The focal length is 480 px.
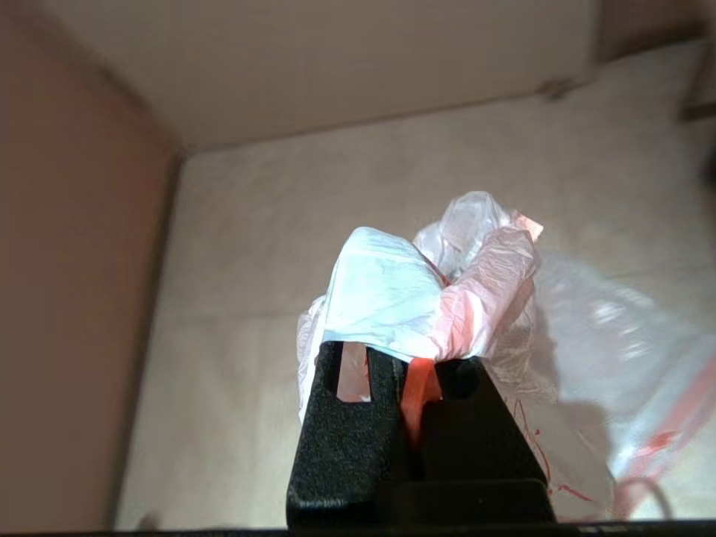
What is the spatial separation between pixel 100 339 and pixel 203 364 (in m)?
0.223

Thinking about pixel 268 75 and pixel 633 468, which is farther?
pixel 268 75

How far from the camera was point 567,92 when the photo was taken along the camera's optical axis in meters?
0.987

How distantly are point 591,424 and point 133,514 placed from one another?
0.890 meters

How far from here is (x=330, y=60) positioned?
0.979 m

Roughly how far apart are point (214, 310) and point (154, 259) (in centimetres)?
23.3

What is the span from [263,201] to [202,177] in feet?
0.746

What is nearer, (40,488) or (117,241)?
(40,488)

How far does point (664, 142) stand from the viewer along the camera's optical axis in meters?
0.892

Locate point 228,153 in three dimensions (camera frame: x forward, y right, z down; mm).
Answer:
(1259, -345, -305)

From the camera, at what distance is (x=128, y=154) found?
45.25 inches

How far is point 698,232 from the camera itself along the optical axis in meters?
0.817

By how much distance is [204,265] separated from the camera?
115.0 centimetres

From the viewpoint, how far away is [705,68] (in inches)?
31.70

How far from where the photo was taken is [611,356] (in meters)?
0.774

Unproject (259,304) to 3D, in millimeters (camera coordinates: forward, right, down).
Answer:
(1057, -219, 80)

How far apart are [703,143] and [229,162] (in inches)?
40.61

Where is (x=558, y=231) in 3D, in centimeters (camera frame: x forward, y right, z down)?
(89.2, 36.8, -6.8)

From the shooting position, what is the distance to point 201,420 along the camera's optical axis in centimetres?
99.8

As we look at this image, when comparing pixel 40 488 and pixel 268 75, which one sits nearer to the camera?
pixel 40 488

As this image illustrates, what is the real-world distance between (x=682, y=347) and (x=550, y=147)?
437mm
